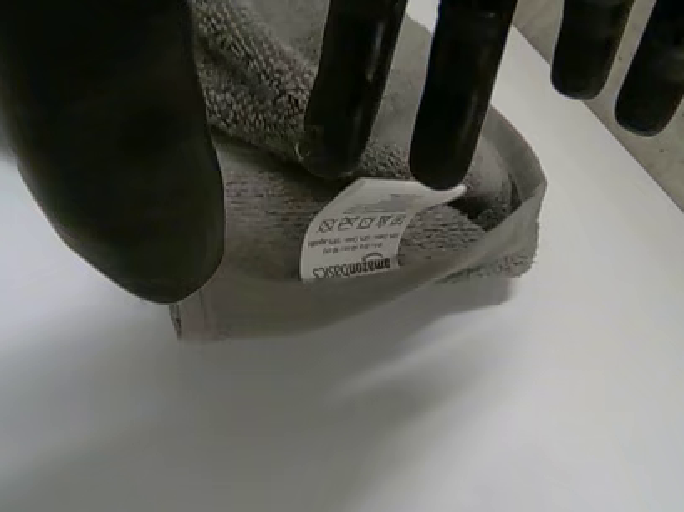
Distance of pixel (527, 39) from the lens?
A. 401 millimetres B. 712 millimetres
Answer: B
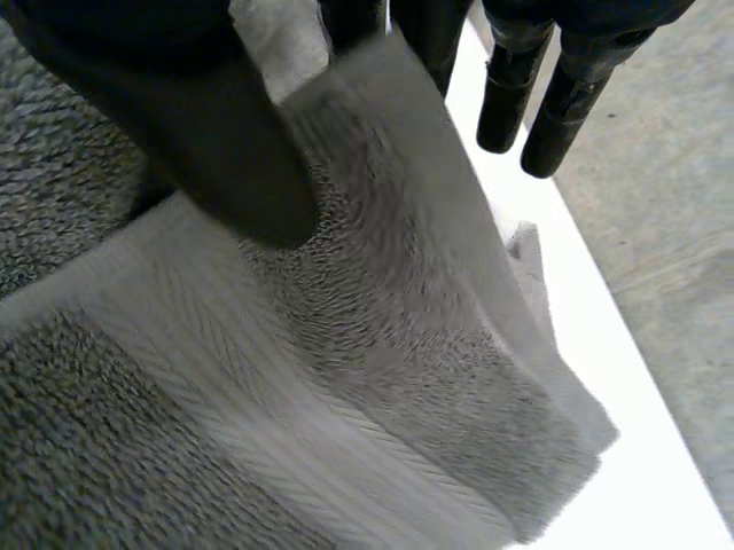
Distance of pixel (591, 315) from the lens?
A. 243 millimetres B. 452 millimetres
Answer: B
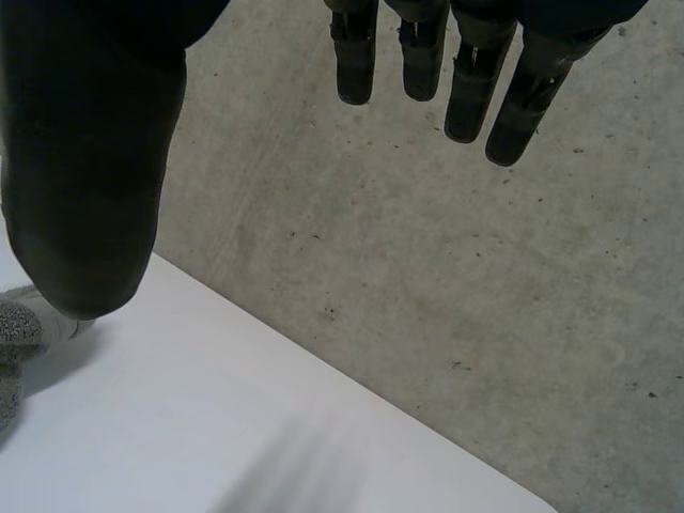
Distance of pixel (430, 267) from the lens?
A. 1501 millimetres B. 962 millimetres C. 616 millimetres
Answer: C
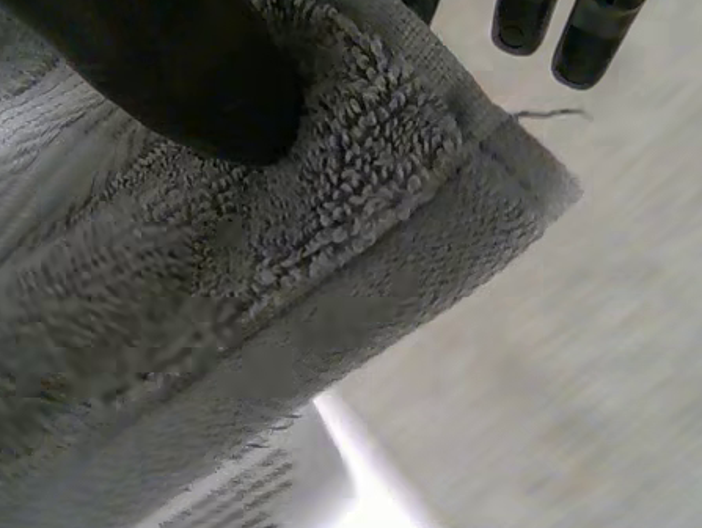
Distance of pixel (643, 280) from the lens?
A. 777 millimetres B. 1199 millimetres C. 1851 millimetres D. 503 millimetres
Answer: D
